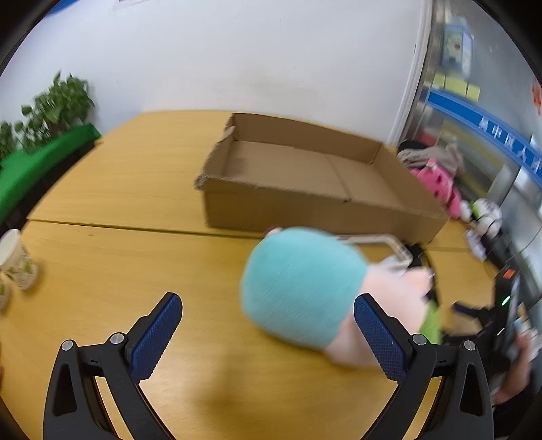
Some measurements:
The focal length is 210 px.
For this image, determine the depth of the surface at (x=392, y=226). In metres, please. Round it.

0.28 metres.

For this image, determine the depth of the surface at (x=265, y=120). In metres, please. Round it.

0.45 metres.

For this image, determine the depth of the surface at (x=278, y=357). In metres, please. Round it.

0.16 metres.

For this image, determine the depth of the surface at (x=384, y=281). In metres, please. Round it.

0.13 metres.

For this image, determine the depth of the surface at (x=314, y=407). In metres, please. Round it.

0.13 metres.

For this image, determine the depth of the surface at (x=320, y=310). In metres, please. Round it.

0.13 metres.

